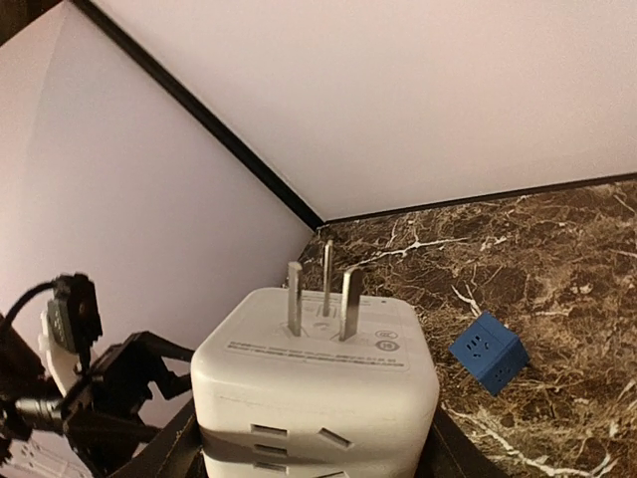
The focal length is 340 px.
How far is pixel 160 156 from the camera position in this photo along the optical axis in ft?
2.38

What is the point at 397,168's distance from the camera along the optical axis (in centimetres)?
62.2

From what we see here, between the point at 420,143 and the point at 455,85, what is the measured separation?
138 millimetres

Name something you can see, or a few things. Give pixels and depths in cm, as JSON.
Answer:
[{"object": "white plug cube", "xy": [318, 399], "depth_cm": 6.3}]

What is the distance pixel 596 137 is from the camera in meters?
0.34

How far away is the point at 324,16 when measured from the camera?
42.9 centimetres

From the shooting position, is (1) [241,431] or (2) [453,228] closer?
(1) [241,431]

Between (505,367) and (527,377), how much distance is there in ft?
0.13

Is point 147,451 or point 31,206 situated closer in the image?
point 147,451

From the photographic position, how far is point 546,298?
33.4 cm

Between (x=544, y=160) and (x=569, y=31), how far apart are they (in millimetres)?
208

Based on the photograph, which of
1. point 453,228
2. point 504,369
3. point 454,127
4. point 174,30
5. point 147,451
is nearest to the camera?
point 147,451

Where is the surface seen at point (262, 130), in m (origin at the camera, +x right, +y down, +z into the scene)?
(-0.106, -0.246, 0.740)

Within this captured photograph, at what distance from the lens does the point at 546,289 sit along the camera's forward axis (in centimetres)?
34.0

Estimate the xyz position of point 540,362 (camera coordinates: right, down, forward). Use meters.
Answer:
(0.249, 0.132, 0.292)

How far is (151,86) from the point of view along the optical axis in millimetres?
712

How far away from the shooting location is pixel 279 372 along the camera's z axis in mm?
66

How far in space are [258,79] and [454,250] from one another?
47.5 cm
